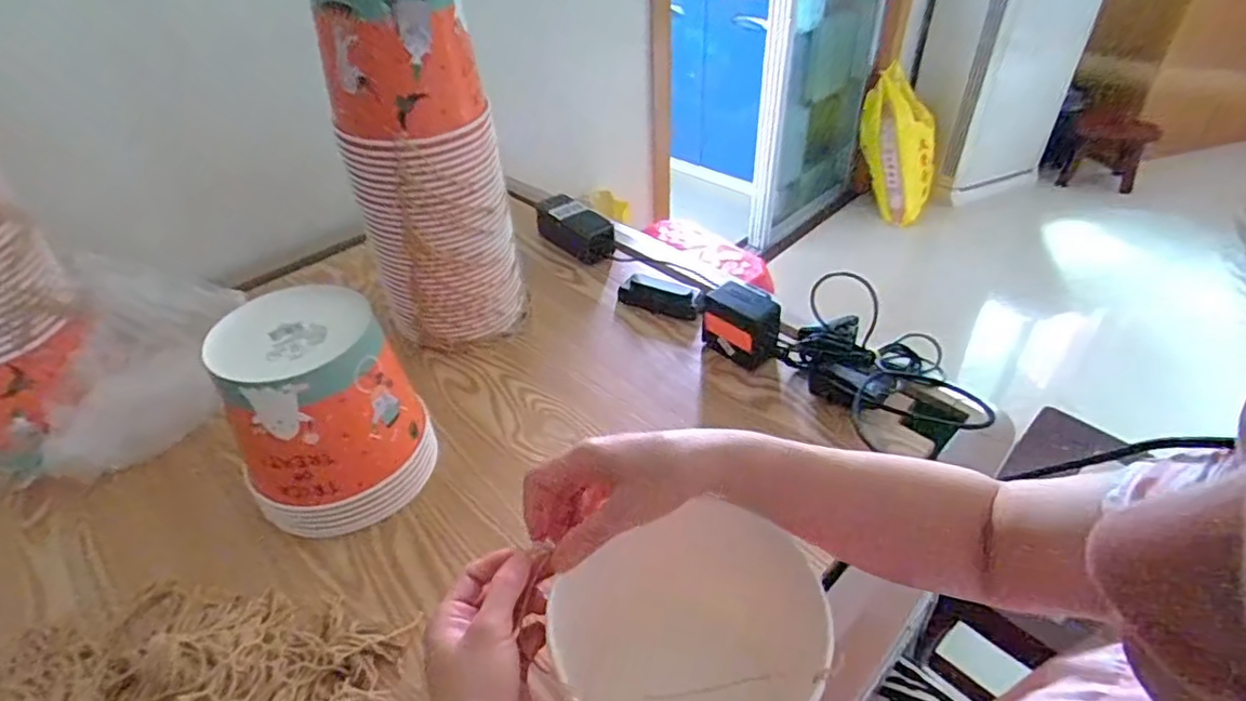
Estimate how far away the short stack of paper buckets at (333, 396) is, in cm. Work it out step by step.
Edges: (277, 290), (364, 528)
Real span ~ 22.7 cm
Span in the image = sqrt((364 - 277)**2 + (528 - 290)**2) = 253 px
Focal length ~ 650 px
Depth = focal length * real span / span in the image = 650 * 22.7 / 253 = 58.3 cm
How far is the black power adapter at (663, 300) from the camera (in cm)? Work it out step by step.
Edges: (619, 286), (699, 307)
Real span ~ 10.4 cm
Span in the image = sqrt((699 - 619)**2 + (307 - 286)**2) = 83 px
Depth = focal length * real span / span in the image = 650 * 10.4 / 83 = 81.4 cm
